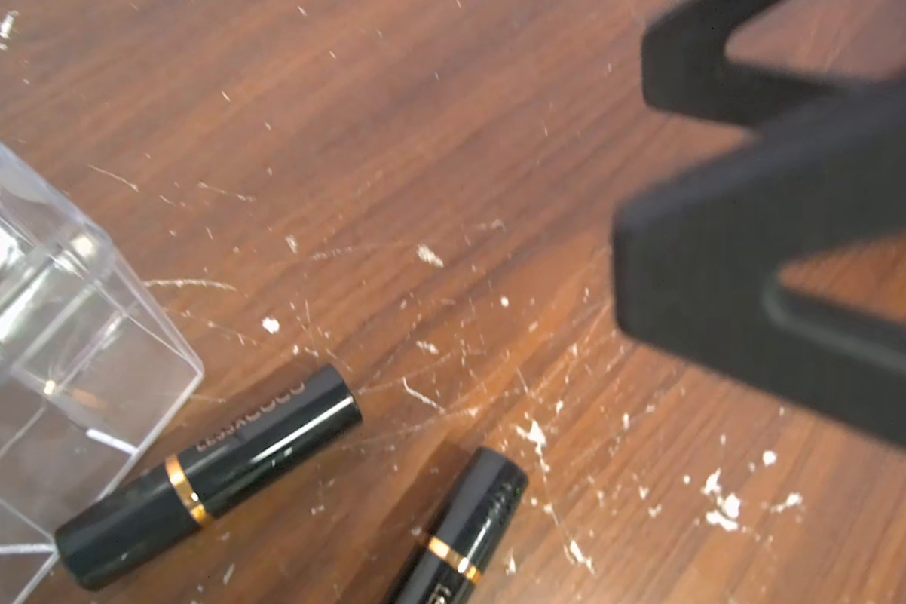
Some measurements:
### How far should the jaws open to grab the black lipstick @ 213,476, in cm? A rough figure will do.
2 cm.

